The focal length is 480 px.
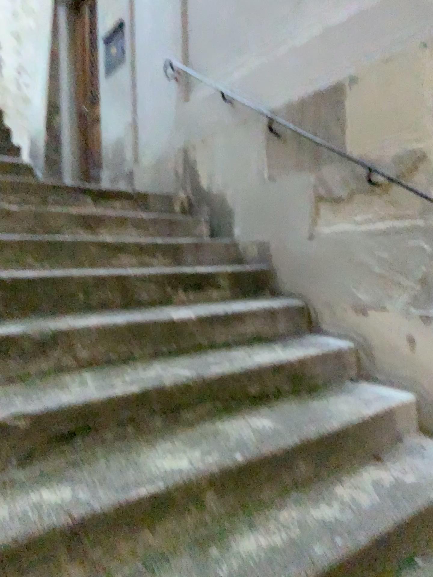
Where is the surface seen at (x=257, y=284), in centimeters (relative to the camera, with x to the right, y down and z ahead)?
(23, 1, 268)

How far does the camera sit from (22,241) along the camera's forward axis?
7.29 ft

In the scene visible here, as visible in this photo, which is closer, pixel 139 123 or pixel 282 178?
pixel 282 178

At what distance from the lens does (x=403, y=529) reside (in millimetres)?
1408

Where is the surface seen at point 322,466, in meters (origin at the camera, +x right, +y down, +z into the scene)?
(0.35, 0.60, 1.56)

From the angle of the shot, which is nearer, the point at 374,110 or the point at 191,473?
the point at 191,473

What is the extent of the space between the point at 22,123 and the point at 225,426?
3.10 m

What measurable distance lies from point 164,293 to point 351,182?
1.00 meters

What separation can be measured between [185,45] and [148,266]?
1.93 meters

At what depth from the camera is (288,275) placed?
2.52 m

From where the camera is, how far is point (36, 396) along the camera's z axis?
1485 millimetres

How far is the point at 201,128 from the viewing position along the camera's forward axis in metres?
3.18

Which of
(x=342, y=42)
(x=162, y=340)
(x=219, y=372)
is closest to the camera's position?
(x=219, y=372)

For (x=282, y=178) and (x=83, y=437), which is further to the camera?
(x=282, y=178)

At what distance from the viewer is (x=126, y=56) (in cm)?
420

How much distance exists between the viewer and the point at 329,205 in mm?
2271

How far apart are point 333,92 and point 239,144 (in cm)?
75

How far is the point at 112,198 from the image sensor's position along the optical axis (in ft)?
10.1

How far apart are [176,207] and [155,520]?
225 cm

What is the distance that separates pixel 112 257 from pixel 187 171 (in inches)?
44.3

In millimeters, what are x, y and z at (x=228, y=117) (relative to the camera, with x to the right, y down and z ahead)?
(74, -1001, 2924)

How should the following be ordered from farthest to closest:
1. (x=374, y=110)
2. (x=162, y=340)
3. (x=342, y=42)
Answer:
(x=342, y=42) → (x=374, y=110) → (x=162, y=340)

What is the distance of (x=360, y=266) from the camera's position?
83.7 inches
